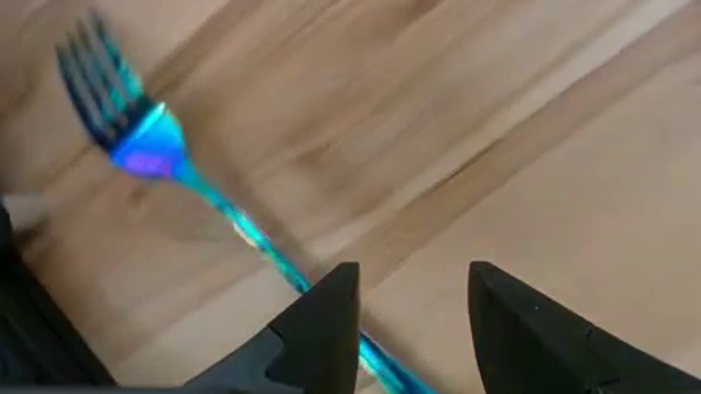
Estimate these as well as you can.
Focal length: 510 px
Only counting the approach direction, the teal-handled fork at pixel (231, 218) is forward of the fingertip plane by 3 in.
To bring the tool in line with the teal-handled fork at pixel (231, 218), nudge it left.
